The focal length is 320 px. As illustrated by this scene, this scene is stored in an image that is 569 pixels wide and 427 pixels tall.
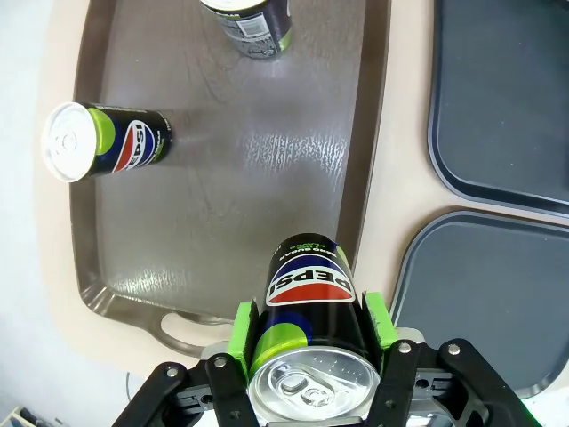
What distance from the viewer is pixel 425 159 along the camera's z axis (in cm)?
27.5

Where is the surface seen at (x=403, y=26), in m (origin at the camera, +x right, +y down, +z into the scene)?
(0.108, -0.175, 0.243)

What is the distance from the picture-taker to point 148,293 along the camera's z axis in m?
0.33

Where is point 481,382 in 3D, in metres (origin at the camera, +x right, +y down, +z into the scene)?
(0.061, 0.051, 0.077)

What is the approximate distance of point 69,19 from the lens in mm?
252

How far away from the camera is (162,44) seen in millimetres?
257

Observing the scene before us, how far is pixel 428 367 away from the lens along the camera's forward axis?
0.303ft

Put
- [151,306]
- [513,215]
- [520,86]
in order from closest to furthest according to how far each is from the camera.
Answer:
1. [520,86]
2. [513,215]
3. [151,306]

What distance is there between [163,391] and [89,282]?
0.974 feet

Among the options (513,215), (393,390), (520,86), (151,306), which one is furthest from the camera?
(151,306)

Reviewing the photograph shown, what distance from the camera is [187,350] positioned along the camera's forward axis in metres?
0.31

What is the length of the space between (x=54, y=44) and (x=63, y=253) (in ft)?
0.82

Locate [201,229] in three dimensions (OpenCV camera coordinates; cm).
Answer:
(-8.0, 1.1, 30.2)

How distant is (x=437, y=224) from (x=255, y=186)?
17.8cm

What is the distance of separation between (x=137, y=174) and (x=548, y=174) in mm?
435

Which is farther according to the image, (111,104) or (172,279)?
(172,279)

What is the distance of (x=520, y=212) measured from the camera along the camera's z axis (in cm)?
28.1

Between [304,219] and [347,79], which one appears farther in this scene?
[304,219]

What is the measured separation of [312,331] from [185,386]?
4.7 cm

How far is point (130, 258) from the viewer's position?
318 millimetres

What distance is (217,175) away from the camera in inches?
11.32

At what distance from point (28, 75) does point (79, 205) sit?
7.36 inches
